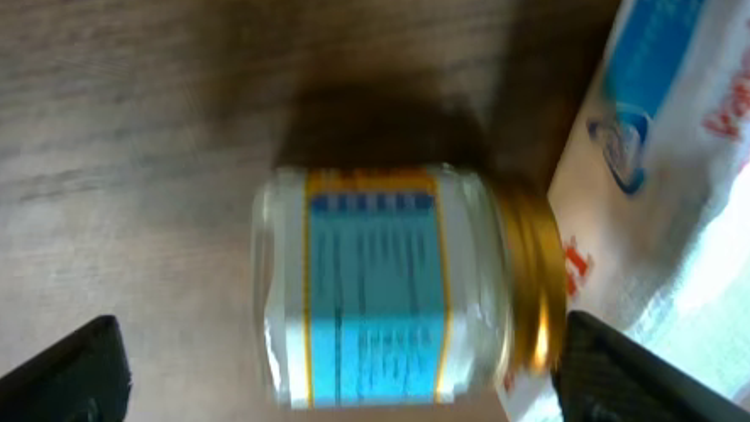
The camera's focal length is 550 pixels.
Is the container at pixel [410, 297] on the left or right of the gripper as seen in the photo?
Going by the photo, right.
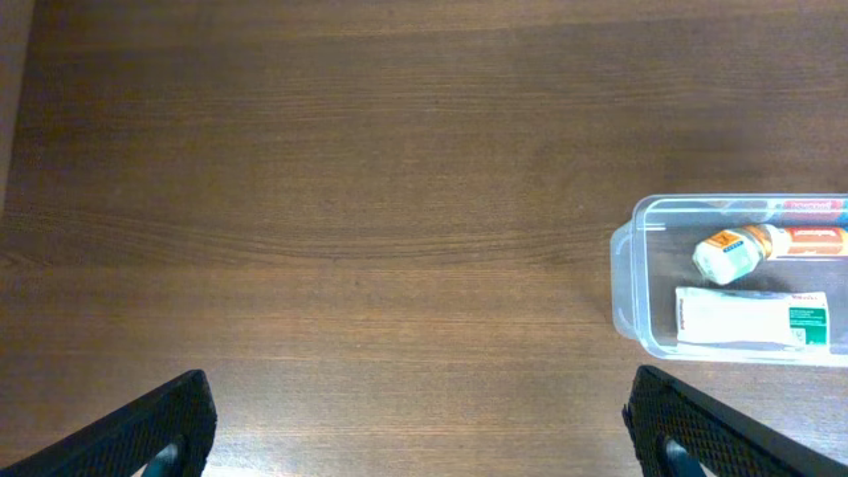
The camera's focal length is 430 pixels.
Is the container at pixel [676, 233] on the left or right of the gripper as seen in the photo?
Going by the photo, right.
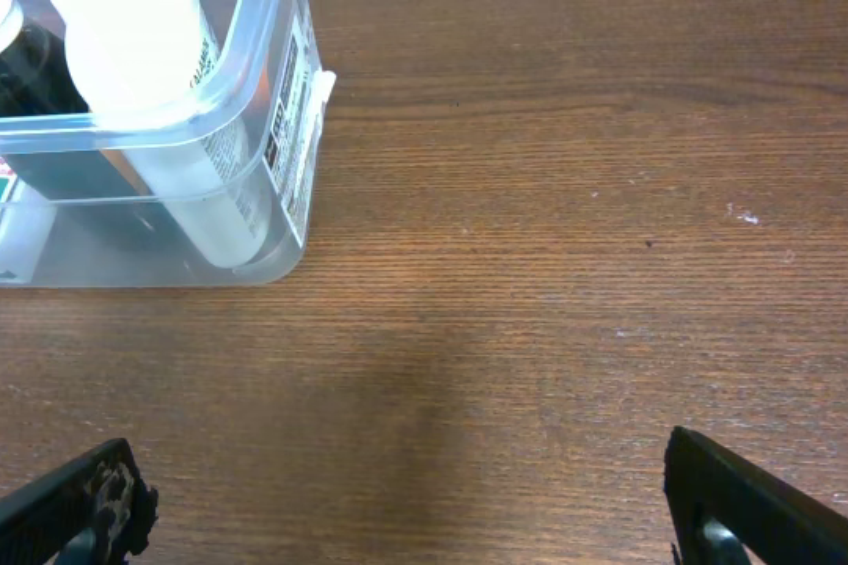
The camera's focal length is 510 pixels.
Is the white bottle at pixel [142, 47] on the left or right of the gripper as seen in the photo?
Going by the photo, left.
